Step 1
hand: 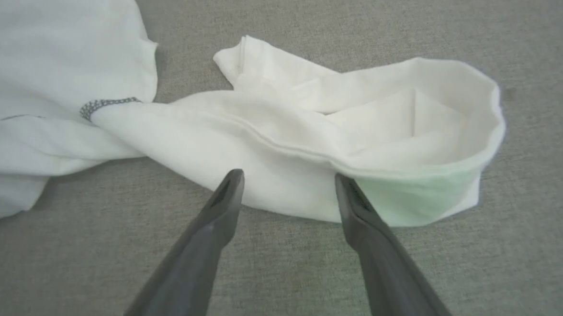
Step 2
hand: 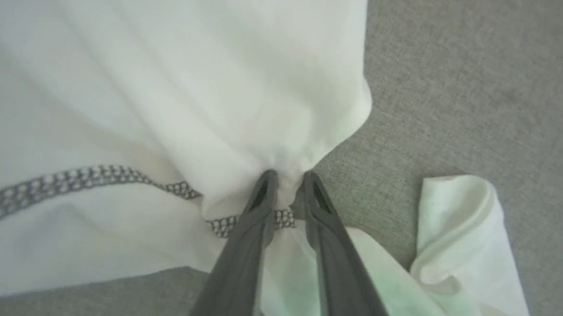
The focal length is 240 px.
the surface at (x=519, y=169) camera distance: 11.0 centimetres.
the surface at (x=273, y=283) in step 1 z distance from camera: 11.1 centimetres.
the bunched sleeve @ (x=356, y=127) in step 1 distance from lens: 12.9 centimetres.
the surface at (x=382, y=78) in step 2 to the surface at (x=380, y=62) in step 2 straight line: 0.7 centimetres.
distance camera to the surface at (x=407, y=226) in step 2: 10.3 centimetres.
